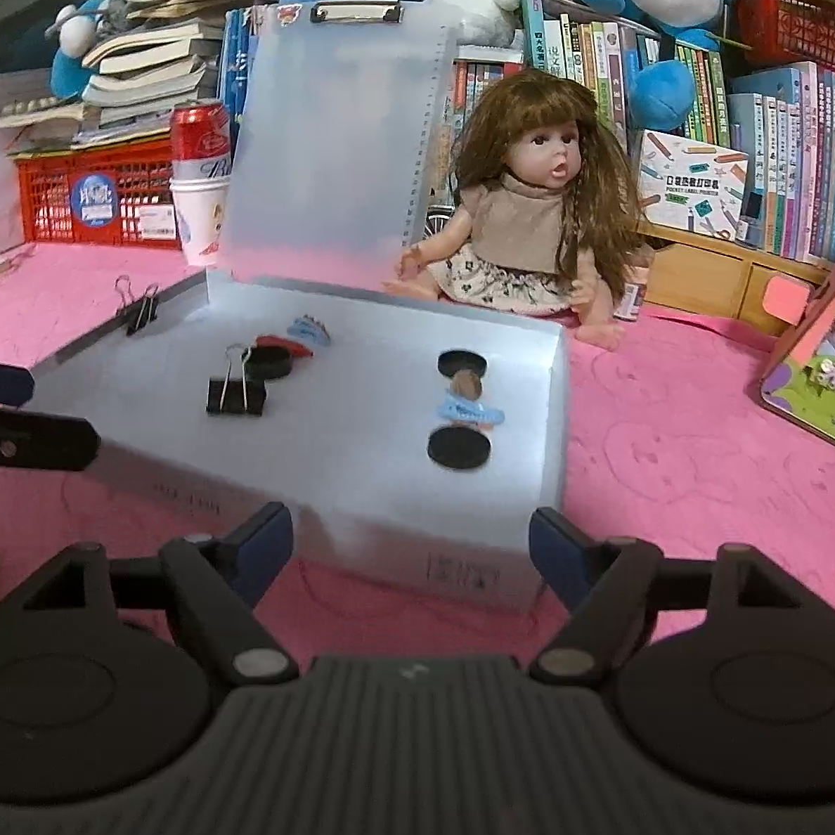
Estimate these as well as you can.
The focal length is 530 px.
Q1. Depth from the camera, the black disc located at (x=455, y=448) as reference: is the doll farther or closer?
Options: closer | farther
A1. farther

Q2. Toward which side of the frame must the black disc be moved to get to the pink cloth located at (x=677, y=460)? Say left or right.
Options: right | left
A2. right

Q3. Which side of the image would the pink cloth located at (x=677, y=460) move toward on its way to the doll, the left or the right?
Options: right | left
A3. left

